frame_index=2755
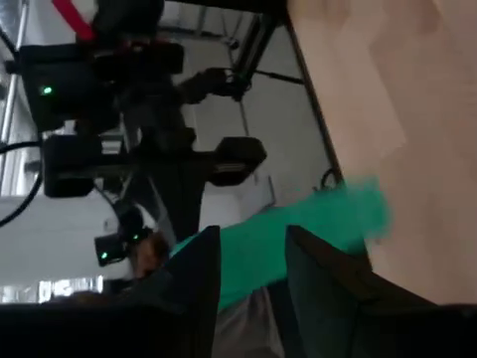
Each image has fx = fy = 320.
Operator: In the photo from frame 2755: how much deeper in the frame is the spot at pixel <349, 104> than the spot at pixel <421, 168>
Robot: 10.0 centimeters
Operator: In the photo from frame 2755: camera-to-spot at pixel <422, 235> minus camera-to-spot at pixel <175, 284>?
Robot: 28.0 centimeters
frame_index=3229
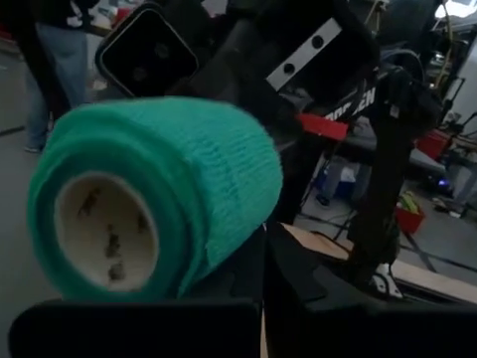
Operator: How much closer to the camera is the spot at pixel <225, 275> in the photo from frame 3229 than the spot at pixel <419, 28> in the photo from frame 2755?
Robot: 27.1 centimeters
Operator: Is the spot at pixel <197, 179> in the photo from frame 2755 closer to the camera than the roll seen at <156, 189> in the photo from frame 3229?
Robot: no
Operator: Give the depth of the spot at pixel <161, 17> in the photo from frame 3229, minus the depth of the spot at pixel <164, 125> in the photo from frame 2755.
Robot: -7.9 centimeters
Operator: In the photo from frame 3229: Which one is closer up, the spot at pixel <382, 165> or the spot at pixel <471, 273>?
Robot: the spot at pixel <382, 165>
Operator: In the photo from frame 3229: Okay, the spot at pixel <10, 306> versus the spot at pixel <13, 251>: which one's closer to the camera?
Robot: the spot at pixel <10, 306>
